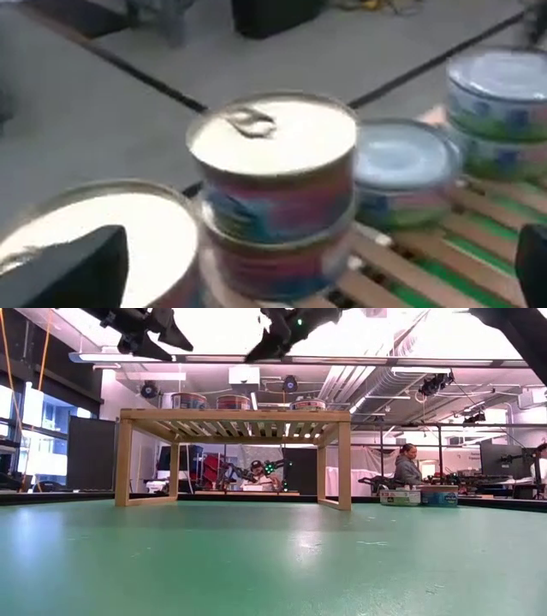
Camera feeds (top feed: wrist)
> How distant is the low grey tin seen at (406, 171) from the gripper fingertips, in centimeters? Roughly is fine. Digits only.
22
